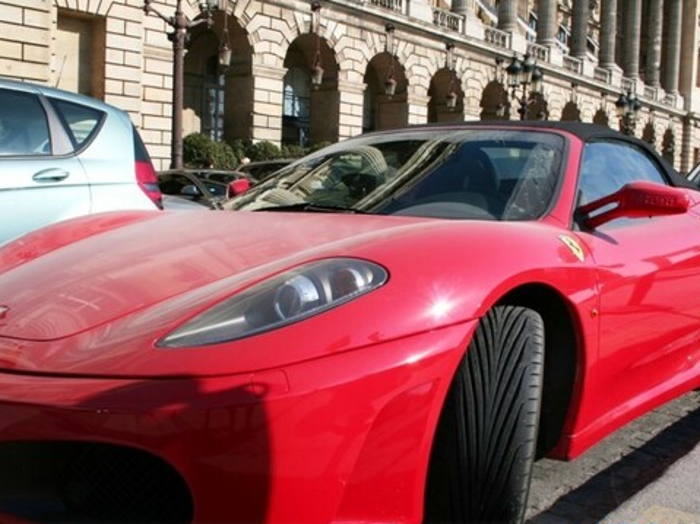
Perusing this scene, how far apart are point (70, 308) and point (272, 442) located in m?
0.75

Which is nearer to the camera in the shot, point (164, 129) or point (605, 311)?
point (605, 311)

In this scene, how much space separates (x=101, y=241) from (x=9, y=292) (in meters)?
0.45

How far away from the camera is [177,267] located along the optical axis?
2326mm

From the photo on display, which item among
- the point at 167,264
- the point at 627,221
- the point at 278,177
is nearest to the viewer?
the point at 167,264

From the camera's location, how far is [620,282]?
8.83 ft

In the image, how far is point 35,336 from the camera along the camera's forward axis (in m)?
2.04

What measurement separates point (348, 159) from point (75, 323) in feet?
5.17

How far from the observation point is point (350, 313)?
1.90m

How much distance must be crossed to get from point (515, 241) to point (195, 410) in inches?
41.6

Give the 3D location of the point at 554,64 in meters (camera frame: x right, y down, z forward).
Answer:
(9.80, -9.45, 41.20)

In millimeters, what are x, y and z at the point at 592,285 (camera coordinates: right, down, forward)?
(716, 69, 2540)

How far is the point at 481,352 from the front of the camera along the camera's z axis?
2120 mm

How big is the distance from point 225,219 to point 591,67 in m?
45.0

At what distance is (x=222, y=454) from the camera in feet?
5.55

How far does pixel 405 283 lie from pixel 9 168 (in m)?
3.48

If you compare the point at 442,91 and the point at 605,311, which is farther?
the point at 442,91

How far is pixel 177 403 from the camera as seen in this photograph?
5.61ft

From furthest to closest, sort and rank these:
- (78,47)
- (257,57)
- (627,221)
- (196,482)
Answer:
(257,57)
(78,47)
(627,221)
(196,482)

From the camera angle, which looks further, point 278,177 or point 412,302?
point 278,177

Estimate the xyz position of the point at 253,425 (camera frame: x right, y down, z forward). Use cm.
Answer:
(-19, 32, 170)

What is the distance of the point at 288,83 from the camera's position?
104 feet

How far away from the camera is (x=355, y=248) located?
217cm
